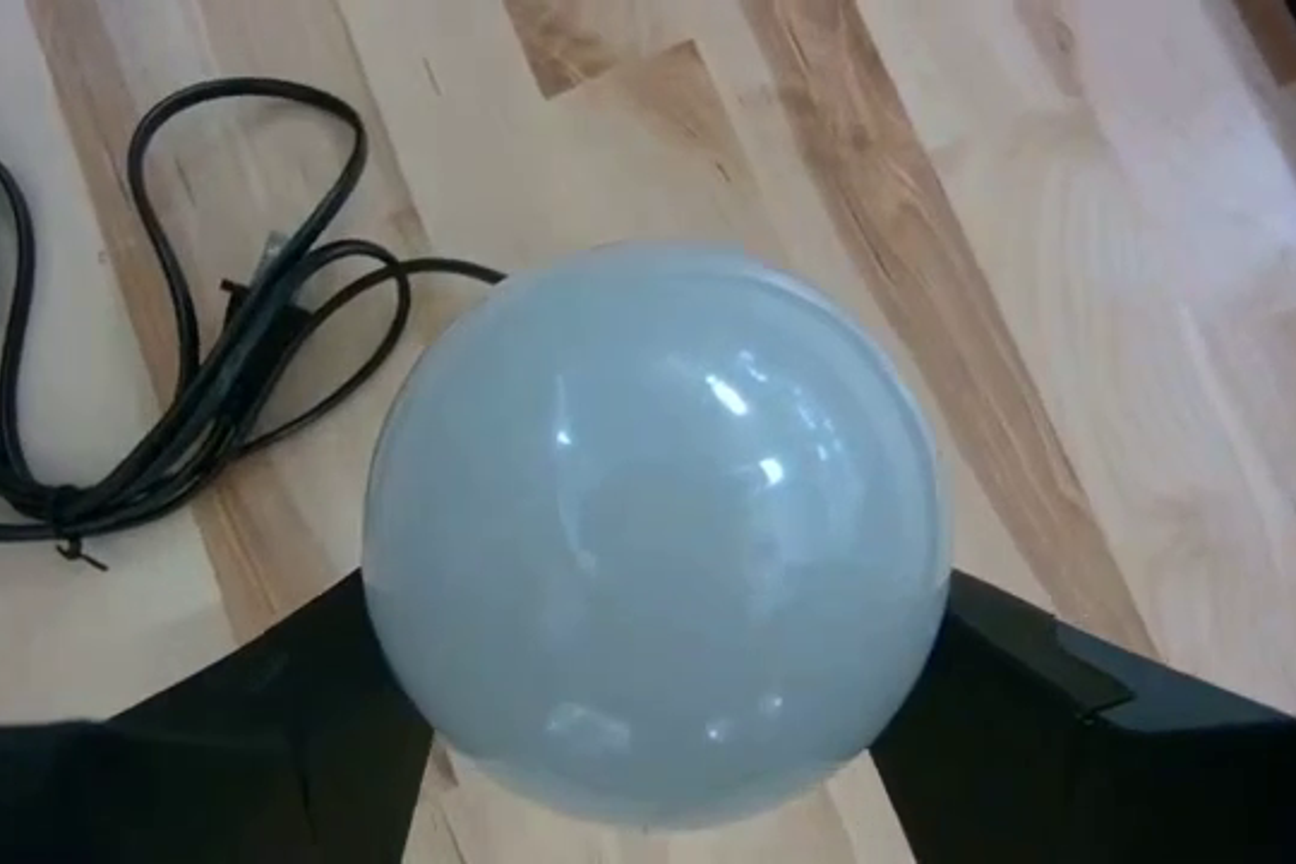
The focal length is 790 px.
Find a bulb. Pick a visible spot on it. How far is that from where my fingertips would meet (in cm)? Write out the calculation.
Where the fingertips would meet: at (663, 561), depth ≈ 10.9 cm
Bulb: at (656, 562), depth ≈ 7.0 cm
Ahead = object depth − fingertip depth = 7.0 − 10.9 = -3.9 cm
Right of the fingertips ≈ -0.4 cm
Down from the fingertips ≈ -0.7 cm
Total distance = √(ahead² + right² + down²) = √((-3.9)² + (-0.4)² + (-0.7)²) = 4.0 cm
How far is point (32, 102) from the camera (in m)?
0.239
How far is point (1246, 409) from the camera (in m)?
0.203
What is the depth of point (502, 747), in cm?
7.3
